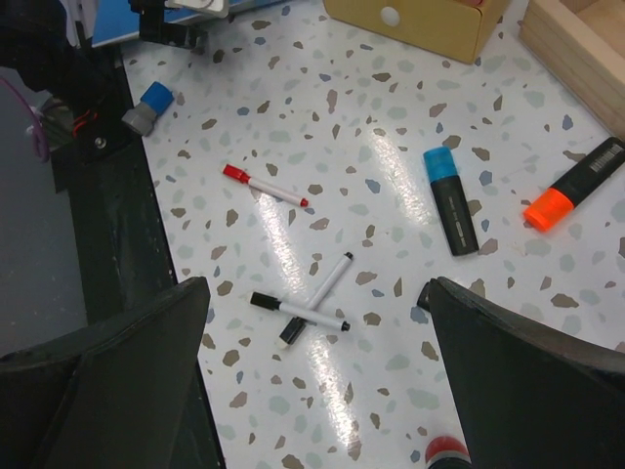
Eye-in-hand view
- If the image were flipped horizontally, which would be further left, the blue-capped black marker @ (445, 185) or the orange highlighter @ (567, 192)?
- the orange highlighter
- Sweeping the orange highlighter @ (567, 192) away from the blue-capped black marker @ (445, 185) means moving it which way in the image, left or right?
- right
